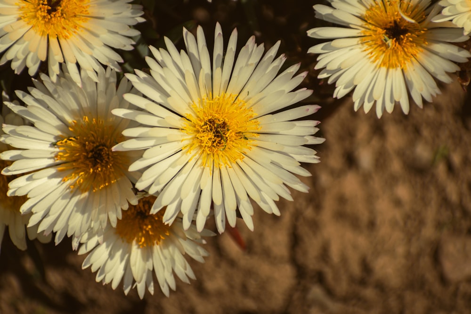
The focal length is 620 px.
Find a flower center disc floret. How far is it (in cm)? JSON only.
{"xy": [221, 129], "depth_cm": 15.0}
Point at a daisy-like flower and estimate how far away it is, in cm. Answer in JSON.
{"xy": [219, 130], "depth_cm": 15.0}
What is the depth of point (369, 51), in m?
0.156
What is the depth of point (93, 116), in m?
0.147
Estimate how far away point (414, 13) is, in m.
0.153
